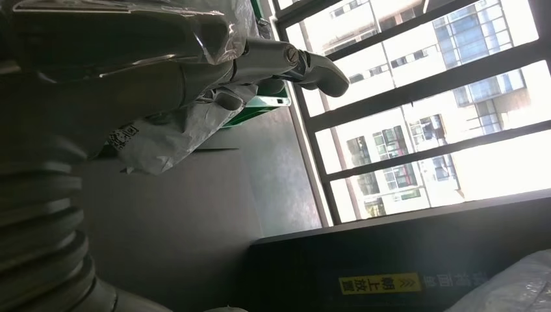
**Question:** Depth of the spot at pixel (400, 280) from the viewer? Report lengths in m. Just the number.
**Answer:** 0.34

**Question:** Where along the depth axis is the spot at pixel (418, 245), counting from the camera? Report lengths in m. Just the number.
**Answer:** 0.33

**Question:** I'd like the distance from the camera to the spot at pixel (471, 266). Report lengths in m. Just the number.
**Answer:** 0.31

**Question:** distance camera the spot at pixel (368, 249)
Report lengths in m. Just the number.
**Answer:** 0.35

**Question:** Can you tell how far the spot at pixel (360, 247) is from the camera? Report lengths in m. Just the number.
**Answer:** 0.36

